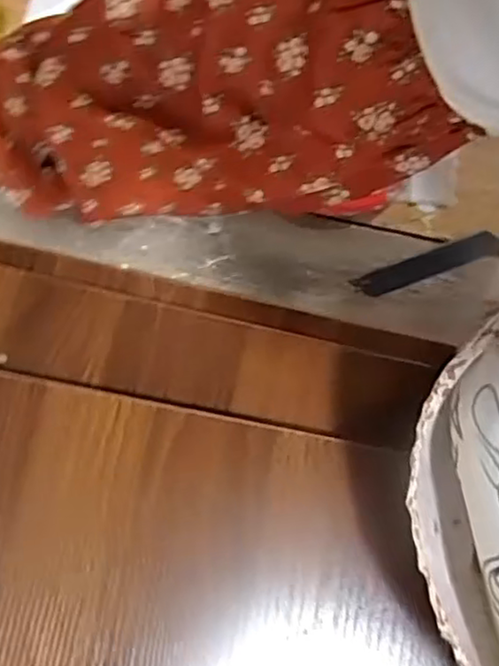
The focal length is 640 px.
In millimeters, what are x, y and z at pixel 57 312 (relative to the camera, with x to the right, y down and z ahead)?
(-118, -13, 379)

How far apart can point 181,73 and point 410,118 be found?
10.0 cm

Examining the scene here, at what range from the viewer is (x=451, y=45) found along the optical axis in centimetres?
20.5

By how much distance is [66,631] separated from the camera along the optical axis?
324 mm

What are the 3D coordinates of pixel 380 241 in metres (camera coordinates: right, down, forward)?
(0.084, -0.062, 0.441)

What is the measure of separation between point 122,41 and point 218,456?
21.3cm

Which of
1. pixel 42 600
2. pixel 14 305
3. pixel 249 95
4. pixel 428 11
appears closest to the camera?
pixel 428 11

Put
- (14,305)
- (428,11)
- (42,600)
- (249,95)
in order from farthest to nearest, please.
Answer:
(14,305), (42,600), (249,95), (428,11)

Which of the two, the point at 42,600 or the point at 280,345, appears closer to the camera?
the point at 42,600

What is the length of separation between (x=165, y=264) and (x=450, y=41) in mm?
254

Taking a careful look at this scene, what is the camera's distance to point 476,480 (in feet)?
0.898

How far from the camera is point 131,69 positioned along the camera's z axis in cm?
27.6

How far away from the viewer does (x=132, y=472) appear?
346 millimetres

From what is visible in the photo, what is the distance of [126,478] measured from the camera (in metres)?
0.345

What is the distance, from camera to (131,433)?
350 millimetres

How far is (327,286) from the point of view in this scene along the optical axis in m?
0.429

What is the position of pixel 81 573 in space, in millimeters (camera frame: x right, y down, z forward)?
(-88, 124, 332)

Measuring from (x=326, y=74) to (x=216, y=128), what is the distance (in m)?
0.059

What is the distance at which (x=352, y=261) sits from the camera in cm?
43.5

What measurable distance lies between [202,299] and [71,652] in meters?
0.207

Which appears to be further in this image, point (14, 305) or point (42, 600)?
point (14, 305)

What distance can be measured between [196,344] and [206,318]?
0.017 meters

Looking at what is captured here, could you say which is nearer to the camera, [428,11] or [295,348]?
[428,11]
